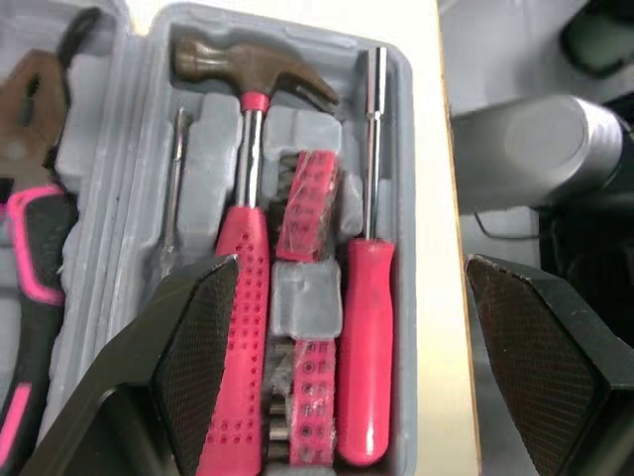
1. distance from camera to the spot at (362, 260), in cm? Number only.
16.2
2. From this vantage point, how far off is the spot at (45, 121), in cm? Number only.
14.9
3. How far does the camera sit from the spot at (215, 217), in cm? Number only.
15.7
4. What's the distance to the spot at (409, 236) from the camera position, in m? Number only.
0.170
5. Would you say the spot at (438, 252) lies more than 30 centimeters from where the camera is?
No.
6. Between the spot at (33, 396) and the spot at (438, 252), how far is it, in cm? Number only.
17.0
